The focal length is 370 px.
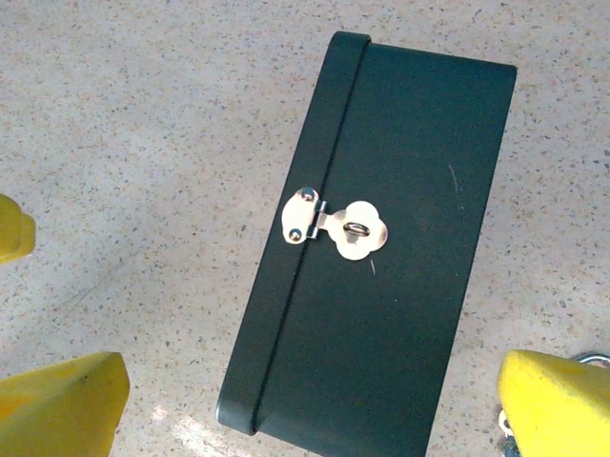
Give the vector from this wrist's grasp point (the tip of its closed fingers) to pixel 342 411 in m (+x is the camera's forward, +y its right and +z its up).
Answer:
(0.039, 0.011, -0.029)

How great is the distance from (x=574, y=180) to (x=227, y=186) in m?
0.246

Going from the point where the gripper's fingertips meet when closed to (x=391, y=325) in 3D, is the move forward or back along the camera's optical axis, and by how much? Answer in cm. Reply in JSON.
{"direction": "forward", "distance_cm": 4.2}

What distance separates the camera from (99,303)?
0.301m

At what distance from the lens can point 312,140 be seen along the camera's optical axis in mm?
152

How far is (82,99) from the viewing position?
343mm

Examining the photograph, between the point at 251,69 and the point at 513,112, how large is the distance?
205 millimetres

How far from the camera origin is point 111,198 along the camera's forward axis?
0.316 meters

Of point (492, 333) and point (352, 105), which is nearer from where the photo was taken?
point (352, 105)

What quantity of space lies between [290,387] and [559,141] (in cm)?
24.4

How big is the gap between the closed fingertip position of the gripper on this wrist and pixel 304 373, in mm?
47

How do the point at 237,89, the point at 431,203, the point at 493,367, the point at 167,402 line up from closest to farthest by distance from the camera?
the point at 431,203 → the point at 493,367 → the point at 167,402 → the point at 237,89

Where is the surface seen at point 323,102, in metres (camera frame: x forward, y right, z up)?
(0.155, 0.007, 0.054)

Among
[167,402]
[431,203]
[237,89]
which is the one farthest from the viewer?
[237,89]

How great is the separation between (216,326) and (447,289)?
0.628 feet

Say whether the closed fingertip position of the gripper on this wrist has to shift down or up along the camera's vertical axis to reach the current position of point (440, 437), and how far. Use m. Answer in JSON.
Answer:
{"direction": "down", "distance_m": 0.096}

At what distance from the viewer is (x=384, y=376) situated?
132 millimetres

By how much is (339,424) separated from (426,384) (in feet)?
0.110

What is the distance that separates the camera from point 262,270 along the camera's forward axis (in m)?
0.145

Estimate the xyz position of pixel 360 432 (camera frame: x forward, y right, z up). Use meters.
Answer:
(0.130, 0.019, -0.070)

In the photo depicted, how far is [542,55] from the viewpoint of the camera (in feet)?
0.869

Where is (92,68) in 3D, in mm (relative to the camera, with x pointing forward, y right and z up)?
(347, -201, 155)

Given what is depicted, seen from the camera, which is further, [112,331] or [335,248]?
[112,331]

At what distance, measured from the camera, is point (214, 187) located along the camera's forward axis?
0.298m

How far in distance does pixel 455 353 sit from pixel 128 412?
24.1 centimetres

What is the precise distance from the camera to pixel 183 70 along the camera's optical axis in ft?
1.067

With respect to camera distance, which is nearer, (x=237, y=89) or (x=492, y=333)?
(x=492, y=333)
